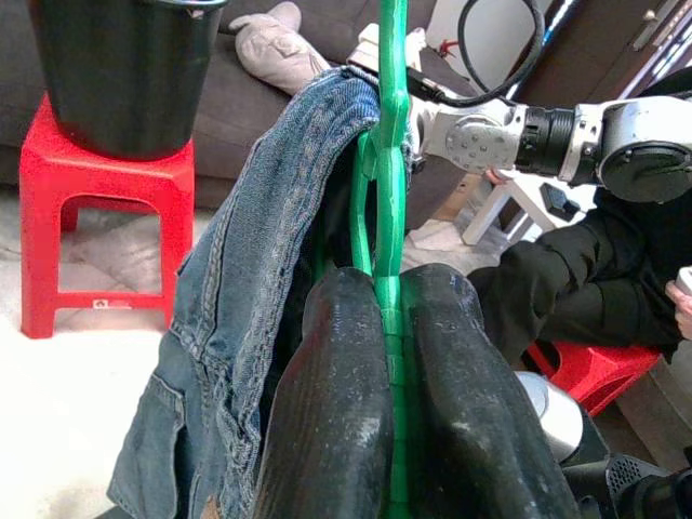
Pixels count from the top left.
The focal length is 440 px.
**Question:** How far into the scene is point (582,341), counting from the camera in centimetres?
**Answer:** 86.4

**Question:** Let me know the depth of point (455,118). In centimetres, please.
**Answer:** 35.1

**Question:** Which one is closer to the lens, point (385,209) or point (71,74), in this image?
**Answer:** point (385,209)

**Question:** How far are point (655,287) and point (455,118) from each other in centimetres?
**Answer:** 74.3

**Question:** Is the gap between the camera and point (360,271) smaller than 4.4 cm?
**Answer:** No

